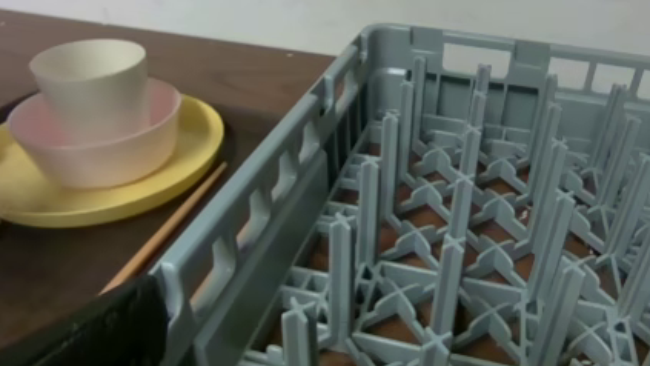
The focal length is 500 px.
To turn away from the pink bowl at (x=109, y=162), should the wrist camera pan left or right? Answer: right
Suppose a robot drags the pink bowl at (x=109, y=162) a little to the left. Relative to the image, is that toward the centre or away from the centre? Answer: away from the centre
